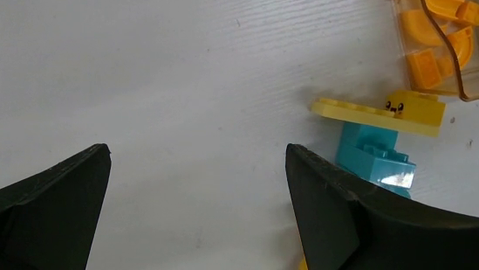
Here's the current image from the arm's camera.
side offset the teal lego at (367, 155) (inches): right 4.8
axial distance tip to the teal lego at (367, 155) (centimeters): 5.2
